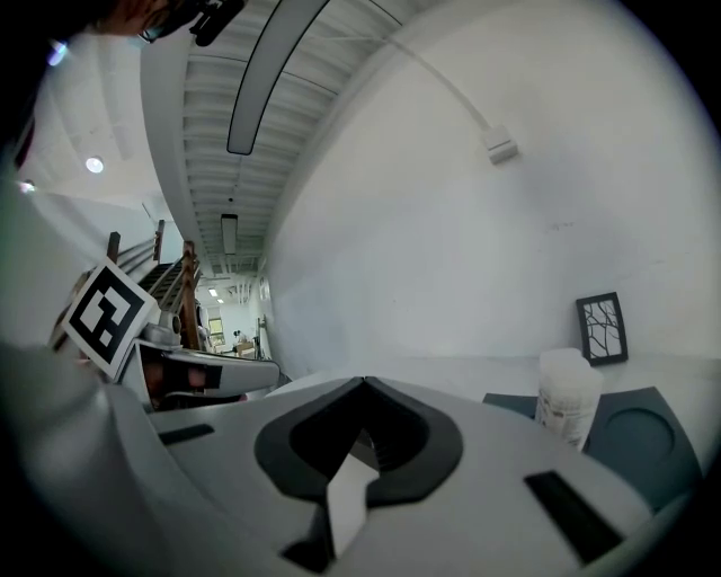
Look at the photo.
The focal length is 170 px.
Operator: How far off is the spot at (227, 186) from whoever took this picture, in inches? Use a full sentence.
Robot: The z-distance from the camera to the spot at (227, 186) is 57.1 in.
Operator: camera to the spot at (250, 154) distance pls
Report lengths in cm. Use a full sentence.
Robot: Relative to the camera, the spot at (250, 154) sits at a depth of 121.2 cm.
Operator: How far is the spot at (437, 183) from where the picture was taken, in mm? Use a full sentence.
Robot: The distance from the camera to the spot at (437, 183) is 481 mm.
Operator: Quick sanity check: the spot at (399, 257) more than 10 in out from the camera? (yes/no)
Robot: yes
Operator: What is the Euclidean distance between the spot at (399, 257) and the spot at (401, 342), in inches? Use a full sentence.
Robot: From the spot at (399, 257) to the spot at (401, 342) it is 13.1 in.
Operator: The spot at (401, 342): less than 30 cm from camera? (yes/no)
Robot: no
